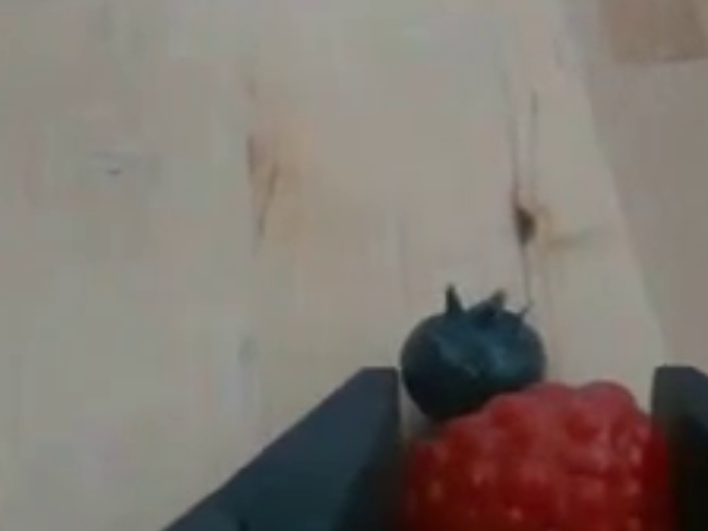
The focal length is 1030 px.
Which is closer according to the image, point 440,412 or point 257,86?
point 440,412

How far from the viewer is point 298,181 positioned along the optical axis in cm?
12.4

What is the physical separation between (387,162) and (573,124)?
0.078ft

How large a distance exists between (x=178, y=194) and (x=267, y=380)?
0.028m

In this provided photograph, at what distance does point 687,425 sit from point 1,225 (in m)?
0.081

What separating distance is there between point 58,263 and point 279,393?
0.103ft

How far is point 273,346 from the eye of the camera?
11.2cm

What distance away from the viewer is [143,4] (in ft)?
0.467

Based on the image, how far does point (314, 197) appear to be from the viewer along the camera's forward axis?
12.2 centimetres

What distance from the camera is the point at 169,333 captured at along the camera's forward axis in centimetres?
11.4

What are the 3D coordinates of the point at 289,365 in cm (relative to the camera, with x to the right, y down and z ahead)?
(-0.7, 1.1, 11.1)

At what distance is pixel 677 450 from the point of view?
9.2 centimetres

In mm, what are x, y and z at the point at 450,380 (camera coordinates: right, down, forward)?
(10, 11, 100)

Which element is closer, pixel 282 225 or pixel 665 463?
pixel 665 463

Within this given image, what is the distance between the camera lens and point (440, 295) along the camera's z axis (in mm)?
114

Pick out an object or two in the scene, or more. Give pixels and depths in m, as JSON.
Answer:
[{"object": "bumpy red raspberry", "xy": [532, 510], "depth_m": 0.088}, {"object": "small dark blueberry", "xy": [466, 352], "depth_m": 0.100}]

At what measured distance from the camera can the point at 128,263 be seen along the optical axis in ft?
0.392
